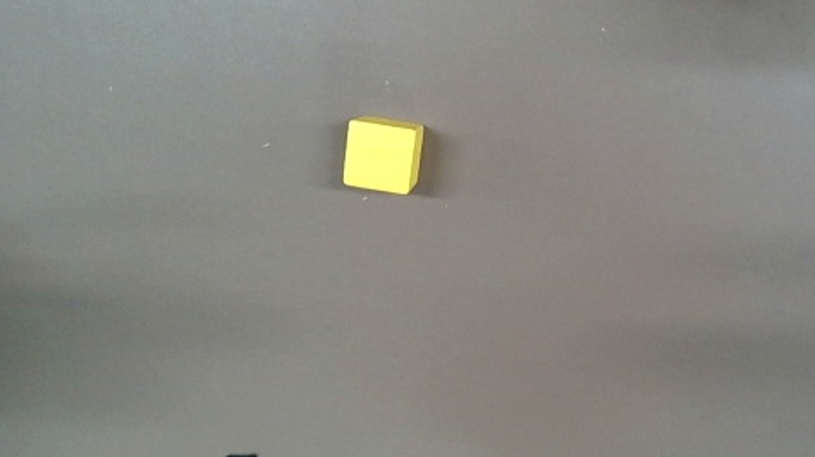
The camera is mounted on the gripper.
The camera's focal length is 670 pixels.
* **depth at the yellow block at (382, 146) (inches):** 19
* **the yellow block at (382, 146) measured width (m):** 0.05
